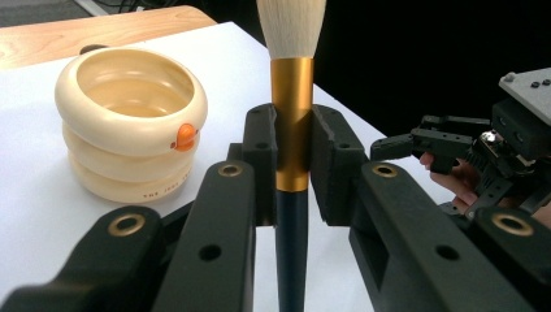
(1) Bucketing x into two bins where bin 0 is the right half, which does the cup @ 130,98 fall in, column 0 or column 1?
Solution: column 1
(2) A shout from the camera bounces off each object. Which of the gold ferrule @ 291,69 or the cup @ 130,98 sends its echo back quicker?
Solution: the gold ferrule
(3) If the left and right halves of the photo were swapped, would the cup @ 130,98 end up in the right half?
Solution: yes
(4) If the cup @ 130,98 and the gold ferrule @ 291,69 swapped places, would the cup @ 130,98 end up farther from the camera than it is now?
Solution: no
